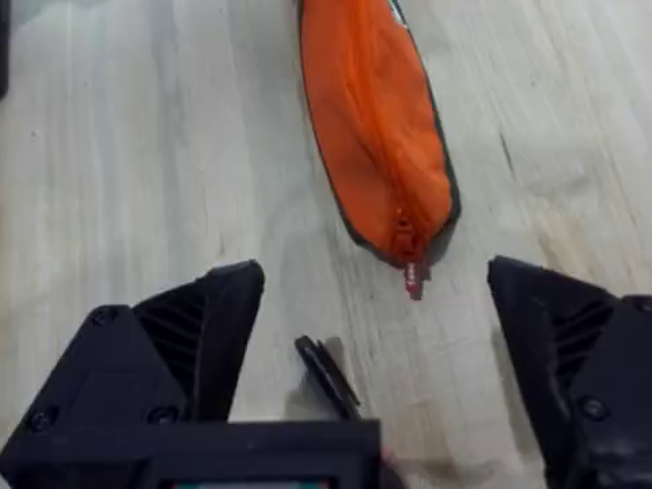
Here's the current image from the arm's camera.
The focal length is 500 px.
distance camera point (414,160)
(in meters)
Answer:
0.277 meters
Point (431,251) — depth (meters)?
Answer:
0.326 meters
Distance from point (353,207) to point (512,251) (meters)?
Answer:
0.108 meters
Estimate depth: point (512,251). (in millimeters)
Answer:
314 millimeters
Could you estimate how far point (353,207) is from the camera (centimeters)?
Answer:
30.7 centimeters
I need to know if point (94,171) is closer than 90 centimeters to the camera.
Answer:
yes
